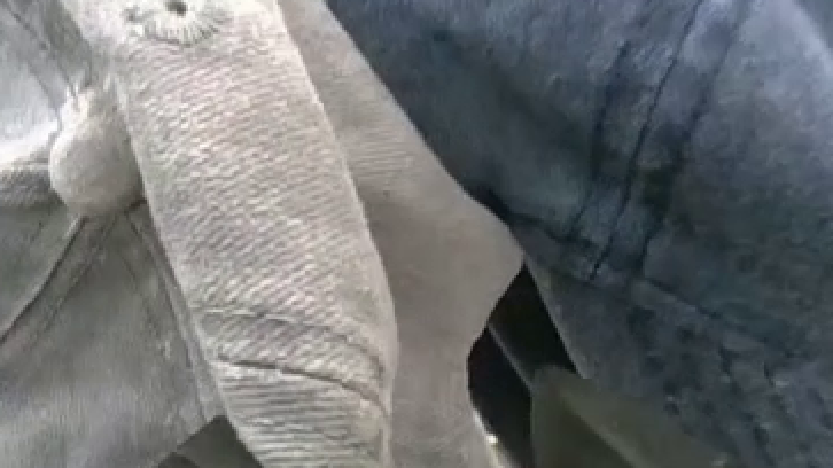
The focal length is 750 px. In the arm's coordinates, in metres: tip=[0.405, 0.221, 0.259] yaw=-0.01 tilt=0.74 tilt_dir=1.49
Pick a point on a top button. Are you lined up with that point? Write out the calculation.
Top button: pixel (90, 157)
Spot straight below the gripper: (426, 409)
Offset right in the image ≈ -0.055 m
Offset up in the image ≈ 0.039 m
Image right, in the arm's axes = (cos(yaw), sin(yaw)) = (cos(-0.01), sin(-0.01)) = (1.000, -0.010)
Image up, in the arm's axes = (-sin(yaw), cos(yaw)) = (0.010, 1.000)
Move = offset right × image right + offset up × image up = -0.055 × (1.000, -0.010) + 0.039 × (0.010, 1.000) = (-0.055, 0.040) m
Target = tip + move = (0.405, 0.221) + (-0.055, 0.040) = (0.350, 0.261) m
Distance to move = √((-0.055)² + 0.040²) = 0.068 m
Lined up (within 0.02 m)? 0.068 ≥ 0.02, so no
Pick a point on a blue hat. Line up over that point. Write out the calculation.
Blue hat: pixel (774, 122)
Spot straight below the gripper: (426, 409)
Offset right in the image ≈ 0.044 m
Offset up in the image ≈ 0.031 m
Image right, in the arm's axes = (cos(yaw), sin(yaw)) = (cos(-0.01), sin(-0.01)) = (1.000, -0.010)
Image up, in the arm's axes = (-sin(yaw), cos(yaw)) = (0.010, 1.000)
Move = offset right × image right + offset up × image up = 0.044 × (1.000, -0.010) + 0.031 × (0.010, 1.000) = (0.044, 0.031) m
Target = tip + move = (0.405, 0.221) + (0.044, 0.031) = (0.449, 0.252) m
Distance to move = √(0.044² + 0.031²) = 0.054 m
Lined up before moving (within 0.02 m)? 0.054 ≥ 0.02, so no
